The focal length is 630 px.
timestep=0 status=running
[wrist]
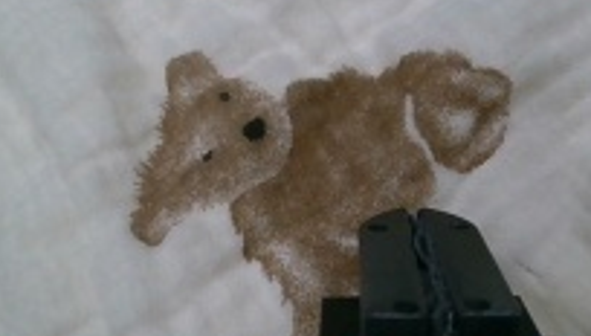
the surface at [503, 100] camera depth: 0.12 m.
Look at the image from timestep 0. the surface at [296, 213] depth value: 0.12 m.
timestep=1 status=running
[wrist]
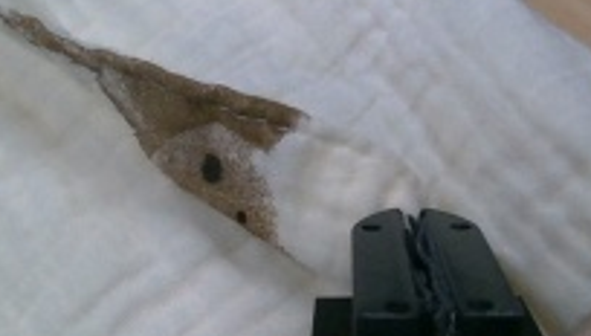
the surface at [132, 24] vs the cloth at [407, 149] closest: The cloth at [407, 149].
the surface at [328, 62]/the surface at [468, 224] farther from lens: The surface at [328, 62].
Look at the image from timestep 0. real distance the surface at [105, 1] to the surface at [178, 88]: 0.03 m.
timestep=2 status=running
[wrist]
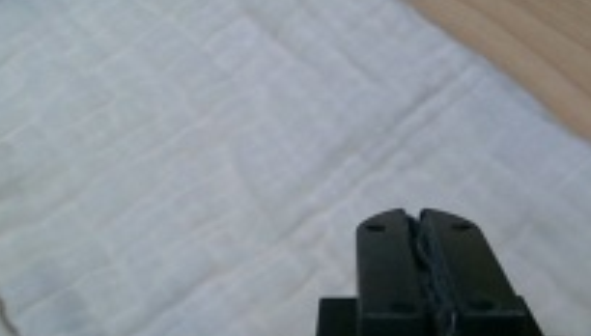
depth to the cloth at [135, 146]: 0.18 m.
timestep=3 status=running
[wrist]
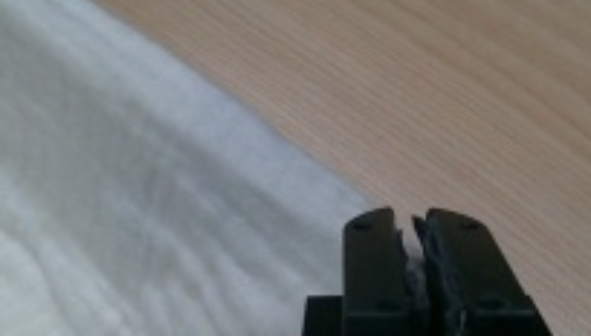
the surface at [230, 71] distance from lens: 0.23 m.
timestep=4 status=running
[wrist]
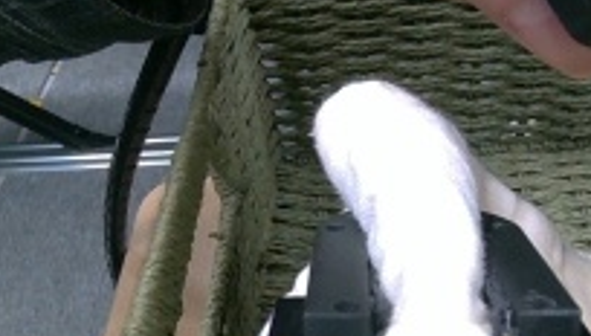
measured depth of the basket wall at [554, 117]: 0.31 m.
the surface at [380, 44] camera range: 0.29 m.
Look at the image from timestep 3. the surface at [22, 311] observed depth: 0.17 m.
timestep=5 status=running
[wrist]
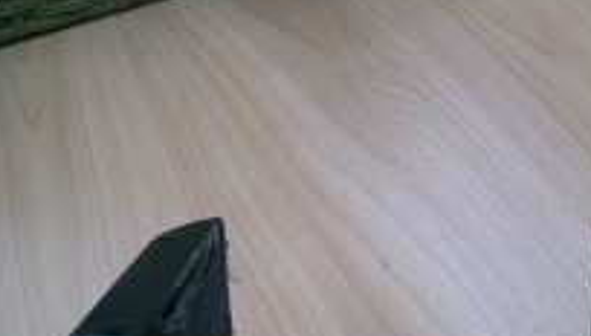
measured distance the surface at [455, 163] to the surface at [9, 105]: 0.20 m.
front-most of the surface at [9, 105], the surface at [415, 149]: The surface at [415, 149].
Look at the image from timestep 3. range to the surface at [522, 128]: 0.21 m.
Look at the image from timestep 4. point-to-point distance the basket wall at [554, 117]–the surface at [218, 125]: 0.18 m.
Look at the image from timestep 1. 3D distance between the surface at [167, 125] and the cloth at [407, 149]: 0.04 m.
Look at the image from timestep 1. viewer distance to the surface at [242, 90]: 0.12 m.
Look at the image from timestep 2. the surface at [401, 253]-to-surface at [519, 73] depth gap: 0.10 m.
